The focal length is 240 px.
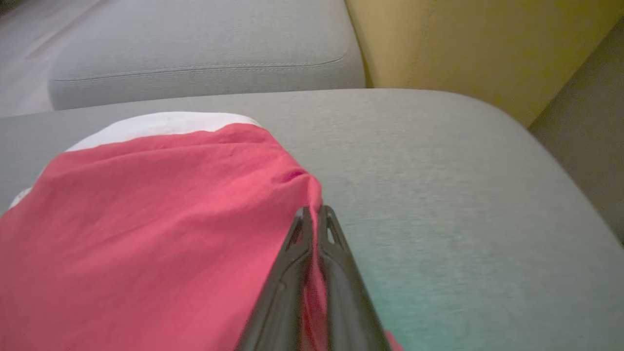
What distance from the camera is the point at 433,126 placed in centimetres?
24.0

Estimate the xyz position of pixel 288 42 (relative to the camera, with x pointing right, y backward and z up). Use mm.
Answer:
(-40, -398, 256)

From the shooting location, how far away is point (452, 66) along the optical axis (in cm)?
33.5

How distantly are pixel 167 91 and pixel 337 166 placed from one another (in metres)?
0.337

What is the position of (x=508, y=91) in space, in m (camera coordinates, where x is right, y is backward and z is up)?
(0.302, -0.360, 0.160)

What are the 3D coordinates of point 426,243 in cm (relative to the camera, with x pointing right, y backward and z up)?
(7.5, -15.7, -3.2)

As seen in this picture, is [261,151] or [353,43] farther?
[353,43]

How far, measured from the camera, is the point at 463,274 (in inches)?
5.74

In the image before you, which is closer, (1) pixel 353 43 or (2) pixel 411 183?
(2) pixel 411 183

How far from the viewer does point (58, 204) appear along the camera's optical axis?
0.164m

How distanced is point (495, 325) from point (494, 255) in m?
0.045

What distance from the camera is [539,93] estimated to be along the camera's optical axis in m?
0.368

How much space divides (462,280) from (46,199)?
0.944 feet

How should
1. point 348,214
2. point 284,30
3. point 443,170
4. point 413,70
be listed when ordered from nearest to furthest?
1. point 348,214
2. point 443,170
3. point 413,70
4. point 284,30

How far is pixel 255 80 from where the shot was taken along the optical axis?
37.1cm

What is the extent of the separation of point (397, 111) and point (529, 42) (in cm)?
23.3

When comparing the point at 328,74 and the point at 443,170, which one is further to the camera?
the point at 328,74

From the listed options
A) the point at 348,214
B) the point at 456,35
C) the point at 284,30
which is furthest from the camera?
the point at 284,30

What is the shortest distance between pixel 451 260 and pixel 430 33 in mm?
321

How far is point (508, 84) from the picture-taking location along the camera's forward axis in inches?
13.81

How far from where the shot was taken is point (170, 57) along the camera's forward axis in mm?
380

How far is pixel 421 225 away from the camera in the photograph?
0.542 ft

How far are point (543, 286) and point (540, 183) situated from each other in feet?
0.345
